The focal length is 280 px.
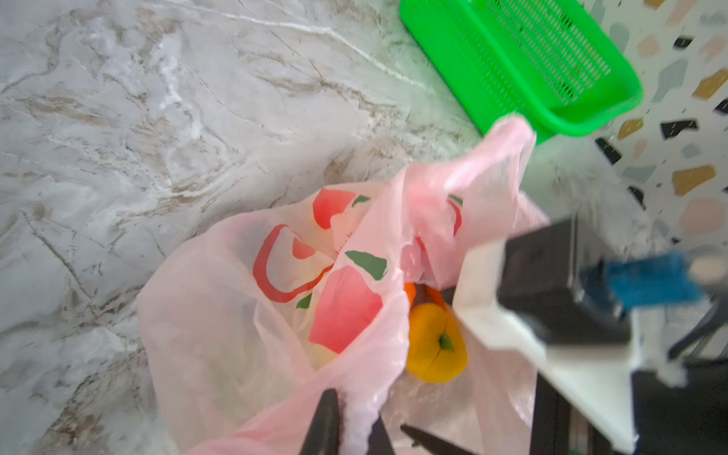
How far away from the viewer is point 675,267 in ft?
0.26

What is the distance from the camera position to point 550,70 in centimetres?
53.3

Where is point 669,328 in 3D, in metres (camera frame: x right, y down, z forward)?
(0.433, 0.136, 0.418)

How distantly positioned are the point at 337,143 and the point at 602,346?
31.2 cm

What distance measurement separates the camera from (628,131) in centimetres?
56.4

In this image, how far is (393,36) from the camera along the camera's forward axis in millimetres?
473

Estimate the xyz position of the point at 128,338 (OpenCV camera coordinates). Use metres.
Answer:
(-0.188, 0.083, 0.211)

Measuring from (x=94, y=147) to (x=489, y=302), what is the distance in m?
0.35

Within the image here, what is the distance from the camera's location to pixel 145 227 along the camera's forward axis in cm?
24.6

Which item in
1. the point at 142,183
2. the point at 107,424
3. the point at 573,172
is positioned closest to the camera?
the point at 107,424

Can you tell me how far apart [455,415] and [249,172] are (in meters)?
0.31

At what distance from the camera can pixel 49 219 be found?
0.735ft

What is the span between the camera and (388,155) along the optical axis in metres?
0.37

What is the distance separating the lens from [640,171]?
565 mm

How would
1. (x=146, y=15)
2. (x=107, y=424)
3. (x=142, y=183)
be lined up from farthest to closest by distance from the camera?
(x=146, y=15) > (x=142, y=183) > (x=107, y=424)

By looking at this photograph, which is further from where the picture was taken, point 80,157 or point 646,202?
point 646,202

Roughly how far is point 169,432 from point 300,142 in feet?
0.93

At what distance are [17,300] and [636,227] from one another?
76.2cm

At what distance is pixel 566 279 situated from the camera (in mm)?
82

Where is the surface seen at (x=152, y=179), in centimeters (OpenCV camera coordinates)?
(-20.4, -4.3, 26.5)

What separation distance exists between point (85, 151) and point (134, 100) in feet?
0.23

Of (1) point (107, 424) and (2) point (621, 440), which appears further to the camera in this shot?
(1) point (107, 424)

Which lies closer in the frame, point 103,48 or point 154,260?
point 154,260
